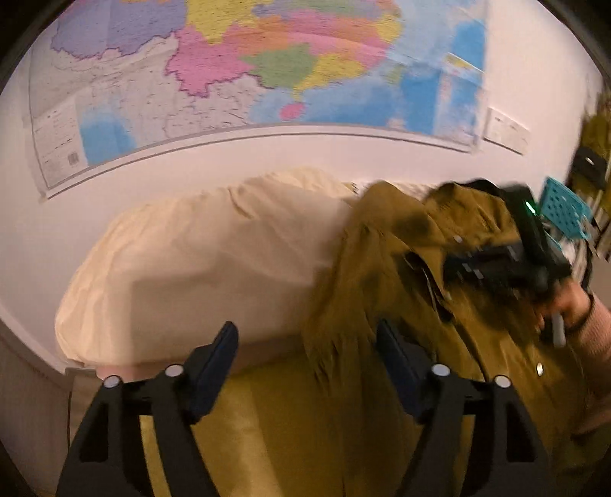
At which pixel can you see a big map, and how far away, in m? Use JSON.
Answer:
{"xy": [248, 77], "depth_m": 0.248}

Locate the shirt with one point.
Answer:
[382, 275]

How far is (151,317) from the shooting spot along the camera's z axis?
0.588 ft

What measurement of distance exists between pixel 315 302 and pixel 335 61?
0.339 m

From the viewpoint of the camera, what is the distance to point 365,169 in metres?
0.405

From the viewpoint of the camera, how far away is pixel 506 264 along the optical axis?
0.590 ft

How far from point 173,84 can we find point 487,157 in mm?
689

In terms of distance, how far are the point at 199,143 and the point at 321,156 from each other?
202 mm

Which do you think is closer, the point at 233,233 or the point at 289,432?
the point at 289,432

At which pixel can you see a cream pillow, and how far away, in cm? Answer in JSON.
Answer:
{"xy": [199, 267], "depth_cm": 20.7}

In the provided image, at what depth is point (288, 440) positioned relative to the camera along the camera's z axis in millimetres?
170

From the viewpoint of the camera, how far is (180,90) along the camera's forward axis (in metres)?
0.230

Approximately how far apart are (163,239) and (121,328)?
11.2cm

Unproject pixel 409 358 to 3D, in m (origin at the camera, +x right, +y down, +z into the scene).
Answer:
(0.038, 0.036, 0.076)

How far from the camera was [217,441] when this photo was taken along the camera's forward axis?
16.3 cm

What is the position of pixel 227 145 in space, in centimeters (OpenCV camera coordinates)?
(-12.2, -18.1, 31.8)

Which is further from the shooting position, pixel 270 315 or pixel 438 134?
pixel 438 134

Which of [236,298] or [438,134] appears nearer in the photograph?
[236,298]

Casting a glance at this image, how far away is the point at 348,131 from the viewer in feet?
1.133

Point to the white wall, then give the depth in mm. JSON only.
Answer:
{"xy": [343, 152], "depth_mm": 373}

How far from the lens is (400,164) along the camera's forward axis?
41.0 cm
